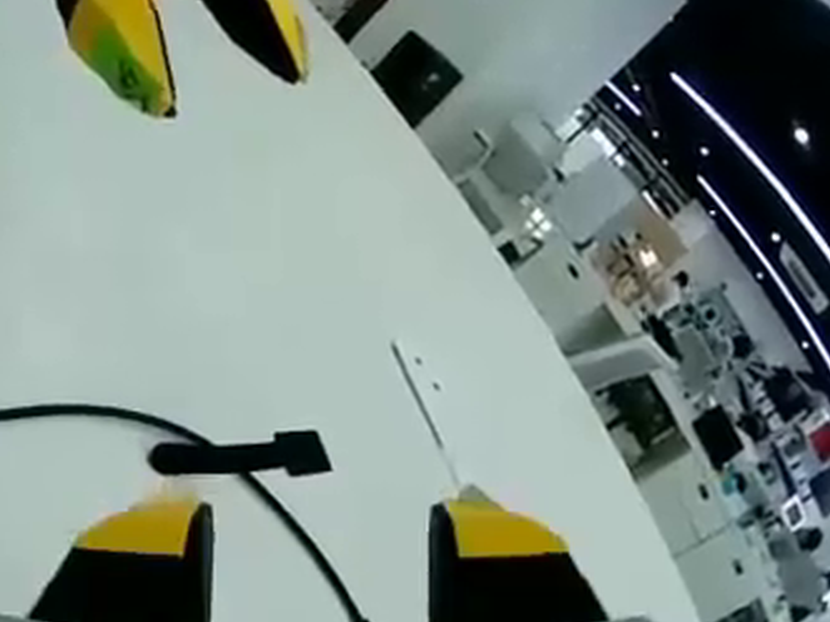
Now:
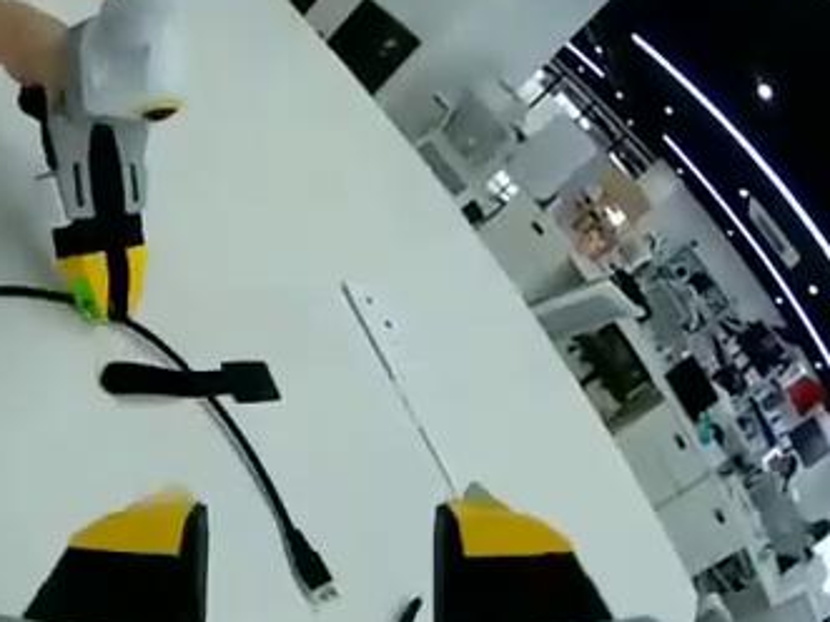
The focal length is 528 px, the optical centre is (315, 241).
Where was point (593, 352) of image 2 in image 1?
[620, 397]
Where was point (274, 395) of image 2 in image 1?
[325, 466]
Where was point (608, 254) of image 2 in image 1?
[640, 299]
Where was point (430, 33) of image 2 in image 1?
[472, 68]
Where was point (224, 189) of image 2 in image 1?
[276, 242]
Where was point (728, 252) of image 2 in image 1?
[757, 295]
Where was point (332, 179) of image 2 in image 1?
[381, 228]
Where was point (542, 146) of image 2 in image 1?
[581, 188]
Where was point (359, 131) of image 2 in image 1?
[402, 171]
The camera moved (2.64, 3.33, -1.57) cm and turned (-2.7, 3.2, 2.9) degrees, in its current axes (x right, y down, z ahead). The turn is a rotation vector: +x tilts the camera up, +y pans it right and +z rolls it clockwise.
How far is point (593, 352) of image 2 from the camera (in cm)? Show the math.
Match in image 1: (620, 397)
Lens distortion: too large to triangulate
Depth by eye: about 292.0 cm
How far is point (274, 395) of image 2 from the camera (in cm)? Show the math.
Match in image 1: (325, 466)
Lens distortion: too large to triangulate
Depth by eye: about 39.4 cm
